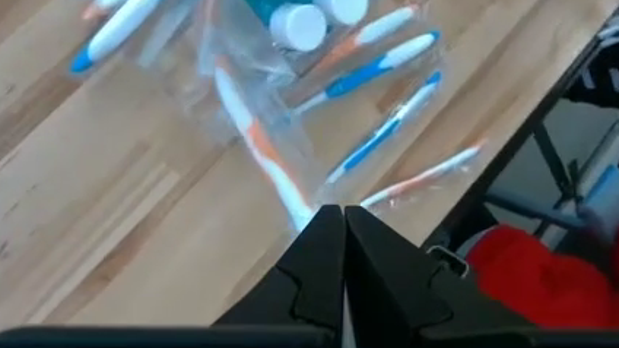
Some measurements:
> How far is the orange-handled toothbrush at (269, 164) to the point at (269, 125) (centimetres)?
3.0
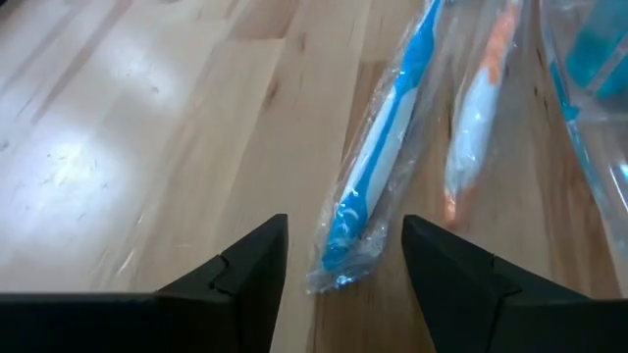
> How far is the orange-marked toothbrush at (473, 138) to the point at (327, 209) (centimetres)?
5.9
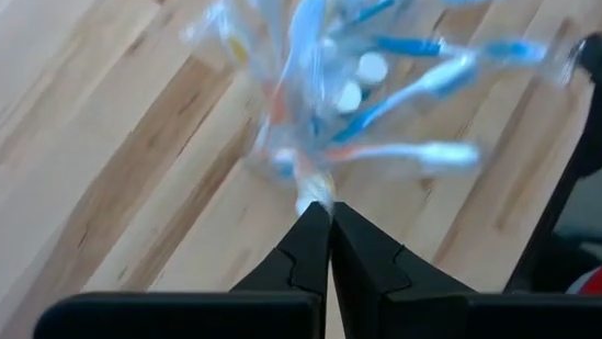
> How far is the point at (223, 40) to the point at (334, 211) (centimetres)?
26.9
